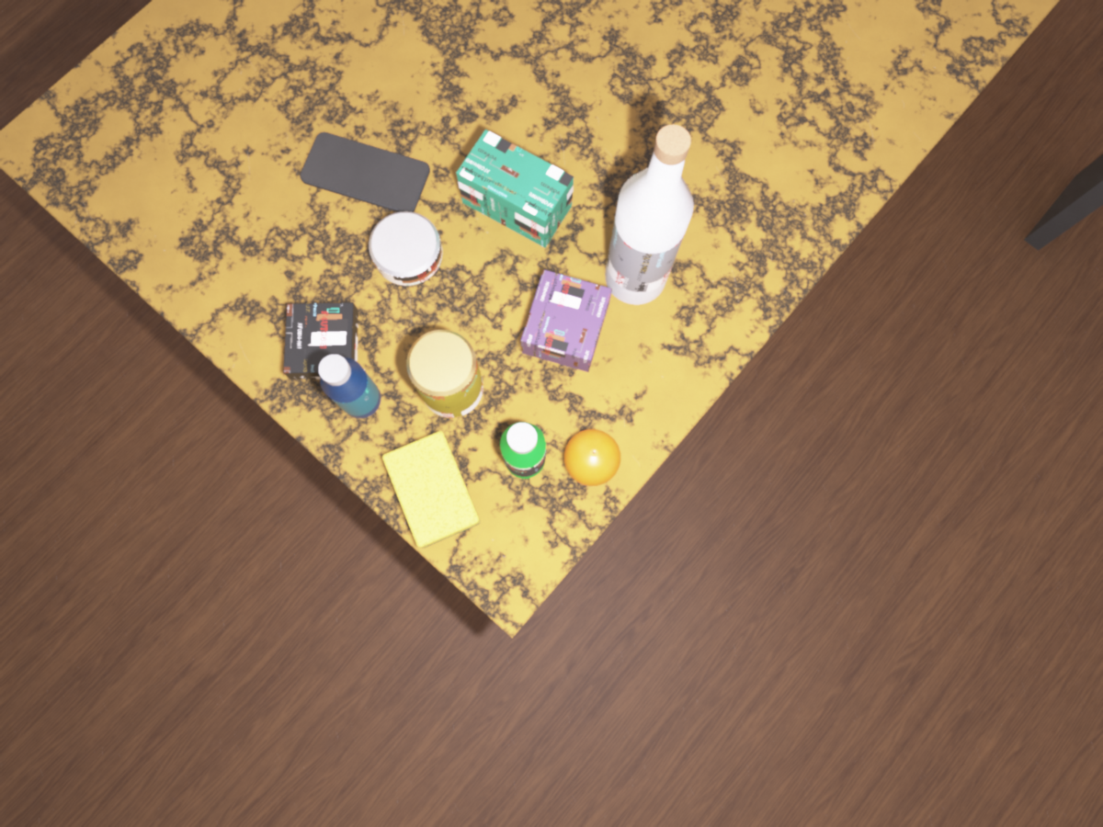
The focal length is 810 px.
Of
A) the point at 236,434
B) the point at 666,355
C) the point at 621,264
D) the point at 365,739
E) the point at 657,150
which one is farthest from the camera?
the point at 236,434

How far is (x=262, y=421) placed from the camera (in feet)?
5.291

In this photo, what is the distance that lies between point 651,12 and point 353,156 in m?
0.443

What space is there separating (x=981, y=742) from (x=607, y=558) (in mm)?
762

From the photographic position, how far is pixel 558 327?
3.043ft

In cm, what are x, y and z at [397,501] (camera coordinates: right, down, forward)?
(-17.8, 10.1, 93.2)

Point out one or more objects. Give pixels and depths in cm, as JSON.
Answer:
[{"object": "bottle", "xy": [523, 449], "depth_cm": 82.1}]

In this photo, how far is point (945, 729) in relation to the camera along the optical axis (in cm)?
149.2

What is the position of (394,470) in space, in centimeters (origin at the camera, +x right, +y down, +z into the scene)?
(-17.7, 6.4, 91.0)

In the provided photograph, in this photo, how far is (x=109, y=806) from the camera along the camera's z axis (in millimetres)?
1451

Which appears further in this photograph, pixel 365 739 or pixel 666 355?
pixel 365 739

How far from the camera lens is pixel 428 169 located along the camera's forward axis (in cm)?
101.9

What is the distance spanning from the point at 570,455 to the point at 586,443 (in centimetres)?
2.3

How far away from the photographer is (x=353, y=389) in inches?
33.86

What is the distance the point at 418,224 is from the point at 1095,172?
54.84 inches

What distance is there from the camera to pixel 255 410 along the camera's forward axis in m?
1.618

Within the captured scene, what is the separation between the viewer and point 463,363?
85.5cm

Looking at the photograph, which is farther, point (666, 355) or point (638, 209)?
point (666, 355)
